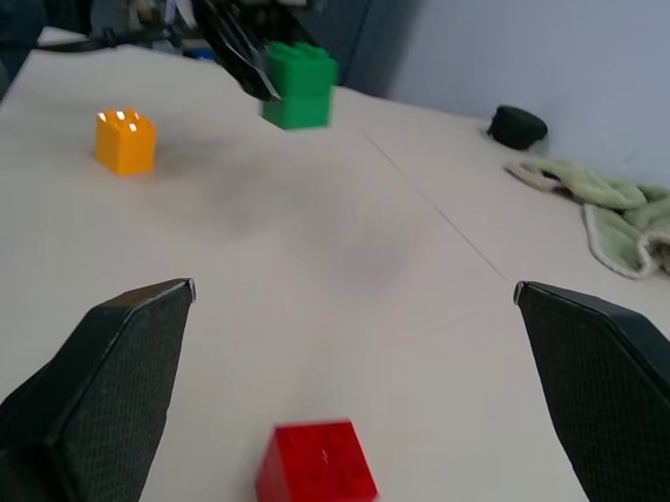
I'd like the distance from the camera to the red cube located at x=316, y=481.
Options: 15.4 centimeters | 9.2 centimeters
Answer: 15.4 centimeters
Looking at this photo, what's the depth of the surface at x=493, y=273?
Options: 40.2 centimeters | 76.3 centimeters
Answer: 40.2 centimeters
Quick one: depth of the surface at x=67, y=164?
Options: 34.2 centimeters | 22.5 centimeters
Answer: 34.2 centimeters
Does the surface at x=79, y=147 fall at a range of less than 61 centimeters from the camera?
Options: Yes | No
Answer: Yes
